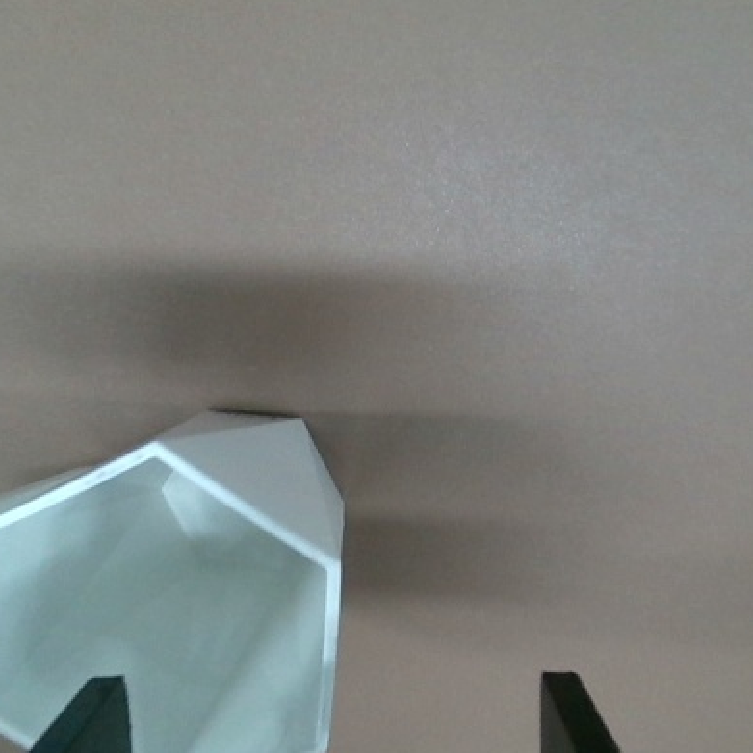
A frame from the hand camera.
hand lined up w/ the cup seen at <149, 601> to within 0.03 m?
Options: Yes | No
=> No
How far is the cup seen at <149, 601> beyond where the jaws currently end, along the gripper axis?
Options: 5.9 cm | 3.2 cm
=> 5.9 cm
